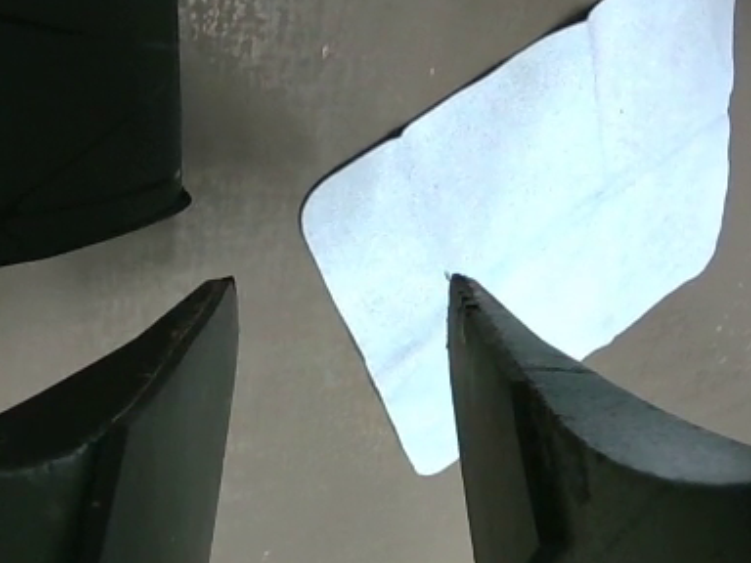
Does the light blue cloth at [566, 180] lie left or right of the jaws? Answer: right
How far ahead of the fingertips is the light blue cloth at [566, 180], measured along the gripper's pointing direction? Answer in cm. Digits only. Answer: 6.0
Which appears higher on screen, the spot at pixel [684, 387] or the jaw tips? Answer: the jaw tips
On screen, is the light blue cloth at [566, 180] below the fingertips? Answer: no
